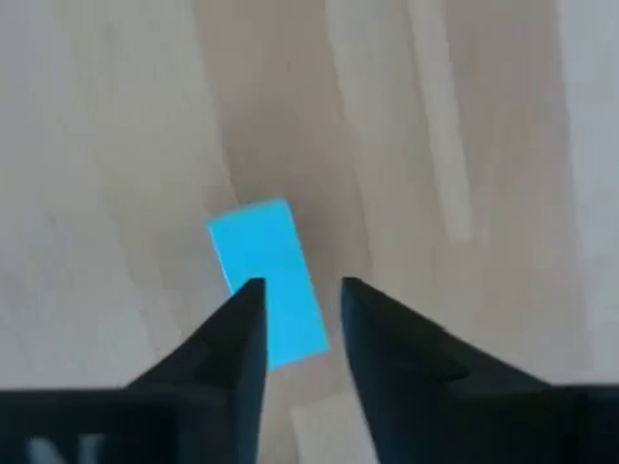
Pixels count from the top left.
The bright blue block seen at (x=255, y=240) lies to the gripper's left.
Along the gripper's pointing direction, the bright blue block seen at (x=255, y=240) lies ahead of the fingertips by 1.1 inches.
